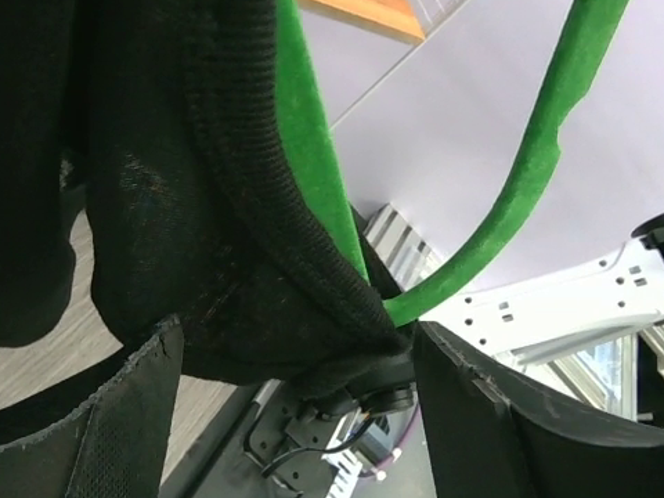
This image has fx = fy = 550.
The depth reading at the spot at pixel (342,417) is 20.7 inches.
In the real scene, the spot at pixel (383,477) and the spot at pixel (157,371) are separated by 18.4 inches, point to point.
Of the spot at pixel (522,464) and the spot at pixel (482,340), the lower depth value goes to the spot at pixel (522,464).
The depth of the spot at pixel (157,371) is 4.6 inches.
